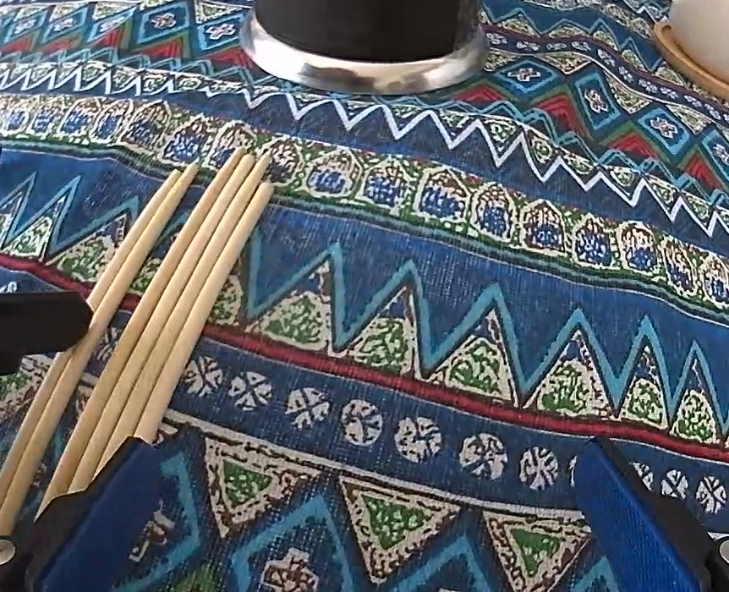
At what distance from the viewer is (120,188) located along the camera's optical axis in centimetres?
16.4

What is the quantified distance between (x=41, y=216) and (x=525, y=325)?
164mm

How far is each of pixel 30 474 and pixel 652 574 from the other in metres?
0.141

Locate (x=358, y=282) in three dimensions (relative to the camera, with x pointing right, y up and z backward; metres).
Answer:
(-0.002, 0.004, -0.149)

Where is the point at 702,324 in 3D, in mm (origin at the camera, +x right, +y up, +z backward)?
(114, -9, -150)

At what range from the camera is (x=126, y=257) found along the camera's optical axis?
0.481 ft

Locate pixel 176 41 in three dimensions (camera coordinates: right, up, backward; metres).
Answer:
(-0.092, 0.125, -0.222)

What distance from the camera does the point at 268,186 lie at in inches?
6.57

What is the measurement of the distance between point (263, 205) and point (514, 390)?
95 mm

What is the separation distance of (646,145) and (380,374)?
6.40 inches

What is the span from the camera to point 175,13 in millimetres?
236

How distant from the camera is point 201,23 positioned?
23.3 cm

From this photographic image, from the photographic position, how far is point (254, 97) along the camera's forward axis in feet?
0.620

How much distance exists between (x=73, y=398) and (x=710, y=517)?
0.179 meters

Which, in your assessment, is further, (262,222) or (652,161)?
(652,161)

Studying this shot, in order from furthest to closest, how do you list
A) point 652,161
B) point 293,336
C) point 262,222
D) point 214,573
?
1. point 652,161
2. point 262,222
3. point 293,336
4. point 214,573

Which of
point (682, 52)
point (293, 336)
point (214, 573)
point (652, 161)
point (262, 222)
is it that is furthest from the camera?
point (682, 52)

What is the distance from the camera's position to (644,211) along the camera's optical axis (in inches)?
6.84

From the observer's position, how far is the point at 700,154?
20.2 centimetres

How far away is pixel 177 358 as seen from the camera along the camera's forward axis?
0.130 metres

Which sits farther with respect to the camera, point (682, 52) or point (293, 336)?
point (682, 52)

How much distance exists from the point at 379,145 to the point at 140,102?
0.097m

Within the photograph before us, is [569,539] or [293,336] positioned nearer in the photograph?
[569,539]
